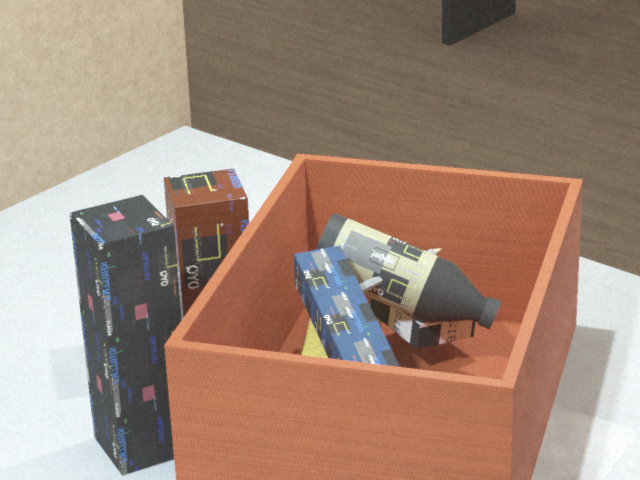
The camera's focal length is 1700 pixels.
(1) Is the surface at (x=227, y=384) more in the foreground than the surface at (x=388, y=197)? Write 1 for yes and 0 for no.
Solution: 1
(2) With the box at (x=127, y=326) as zero, what's the depth of the surface at (x=502, y=129)?
Solution: 2.75 m
(3) How much is the distance from the box at (x=127, y=326) to the surface at (x=388, y=197)?
Solution: 0.38 m
(4) Does the bottle at (x=408, y=275) fall at a range of less than 2.4 m from the camera? Write 1 for yes and 0 for no.
Solution: 1
(5) distance from camera to the surface at (x=139, y=234)?
Solution: 1.48 m
(6) Is the surface at (x=233, y=259) less than 0.9 m away from where the picture was taken? Write 1 for yes and 0 for no.
Solution: 0
